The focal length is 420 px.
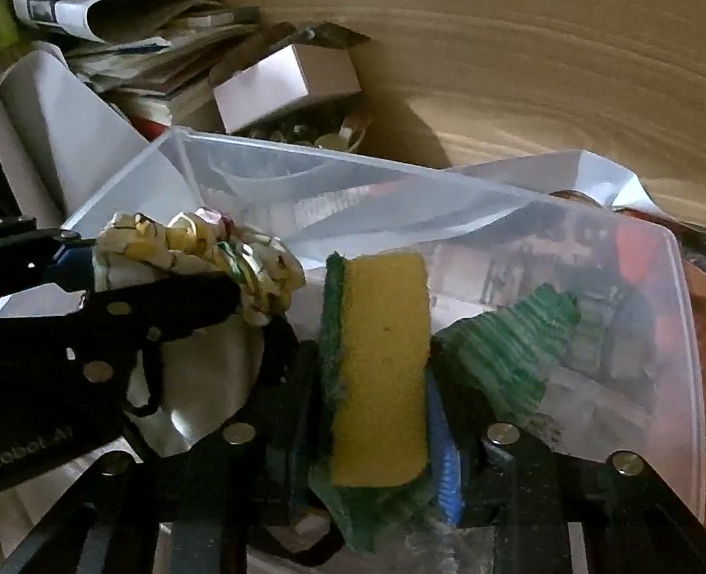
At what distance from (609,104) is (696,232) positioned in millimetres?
118

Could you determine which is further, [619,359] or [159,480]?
[619,359]

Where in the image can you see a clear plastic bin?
(310, 157)

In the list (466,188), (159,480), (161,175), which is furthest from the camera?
(161,175)

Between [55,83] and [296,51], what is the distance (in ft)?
0.572

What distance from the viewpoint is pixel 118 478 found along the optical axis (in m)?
0.067

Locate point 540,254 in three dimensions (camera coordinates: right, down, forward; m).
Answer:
(0.086, -0.014, 0.177)

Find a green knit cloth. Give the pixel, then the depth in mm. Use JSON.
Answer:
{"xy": [514, 340], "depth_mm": 114}

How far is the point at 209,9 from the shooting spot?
0.262 m

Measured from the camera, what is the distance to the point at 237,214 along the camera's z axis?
9.89 inches

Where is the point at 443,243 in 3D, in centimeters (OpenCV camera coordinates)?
(5.2, -2.5, 23.6)

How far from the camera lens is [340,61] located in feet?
0.827

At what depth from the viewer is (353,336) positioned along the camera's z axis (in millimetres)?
109

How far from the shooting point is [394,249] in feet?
0.776

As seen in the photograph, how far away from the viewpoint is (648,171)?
0.715 ft

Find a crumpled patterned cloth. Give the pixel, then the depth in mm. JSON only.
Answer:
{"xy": [195, 245], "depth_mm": 143}

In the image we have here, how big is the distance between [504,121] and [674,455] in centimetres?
22.7

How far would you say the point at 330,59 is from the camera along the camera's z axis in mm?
242

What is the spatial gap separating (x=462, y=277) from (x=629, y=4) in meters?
0.189

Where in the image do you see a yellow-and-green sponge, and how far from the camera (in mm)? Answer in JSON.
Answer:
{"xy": [378, 347], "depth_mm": 107}

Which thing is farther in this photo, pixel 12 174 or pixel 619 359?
pixel 12 174
